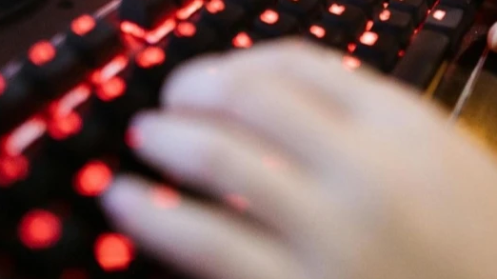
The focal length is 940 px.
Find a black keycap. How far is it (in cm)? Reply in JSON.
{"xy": [52, 69], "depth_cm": 27.4}
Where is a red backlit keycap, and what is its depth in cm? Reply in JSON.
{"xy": [146, 6], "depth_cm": 30.3}
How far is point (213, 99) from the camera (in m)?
0.26
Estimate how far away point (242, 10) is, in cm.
31.3
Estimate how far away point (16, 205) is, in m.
0.25
